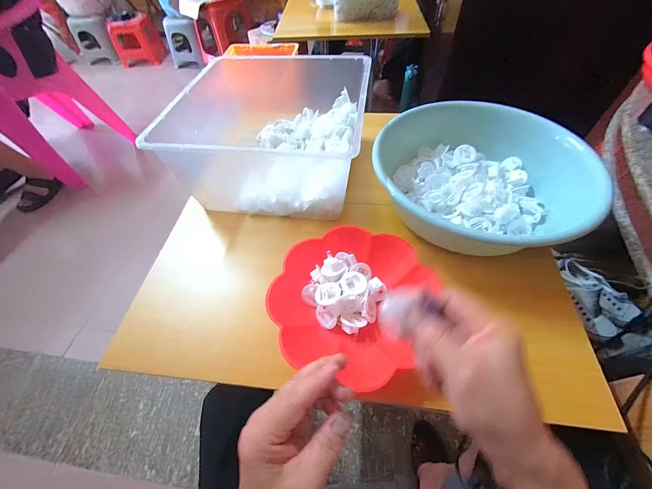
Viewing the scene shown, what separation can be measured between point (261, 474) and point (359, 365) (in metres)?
0.15

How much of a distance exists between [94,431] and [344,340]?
2.865 ft

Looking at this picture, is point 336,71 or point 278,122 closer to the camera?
point 278,122

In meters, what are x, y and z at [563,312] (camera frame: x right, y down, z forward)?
(0.310, 0.088, 0.361)

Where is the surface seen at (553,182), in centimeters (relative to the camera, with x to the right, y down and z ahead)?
(35.1, -9.5, 42.5)

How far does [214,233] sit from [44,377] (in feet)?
2.96

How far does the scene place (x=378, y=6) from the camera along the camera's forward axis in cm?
108.2

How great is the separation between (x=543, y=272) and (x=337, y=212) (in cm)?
30.1

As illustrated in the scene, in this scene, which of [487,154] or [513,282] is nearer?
[513,282]

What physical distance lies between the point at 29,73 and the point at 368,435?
1986 mm

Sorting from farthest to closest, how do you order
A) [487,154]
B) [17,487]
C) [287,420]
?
[17,487] → [487,154] → [287,420]

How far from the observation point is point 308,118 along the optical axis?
0.56 m

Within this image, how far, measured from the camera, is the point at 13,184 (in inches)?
55.25

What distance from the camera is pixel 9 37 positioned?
3.628ft

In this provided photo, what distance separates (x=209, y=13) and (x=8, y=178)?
151.8cm

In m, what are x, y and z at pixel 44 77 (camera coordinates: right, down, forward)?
(-1.347, -0.800, 1.320)

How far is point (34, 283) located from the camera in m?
1.16

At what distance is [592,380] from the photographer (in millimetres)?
321

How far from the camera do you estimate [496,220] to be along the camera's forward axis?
40.4 centimetres

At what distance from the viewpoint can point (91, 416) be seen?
30.83 inches

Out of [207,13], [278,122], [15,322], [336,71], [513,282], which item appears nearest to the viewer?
[513,282]

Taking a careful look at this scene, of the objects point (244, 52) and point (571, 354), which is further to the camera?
point (244, 52)

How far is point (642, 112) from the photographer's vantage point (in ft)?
1.63
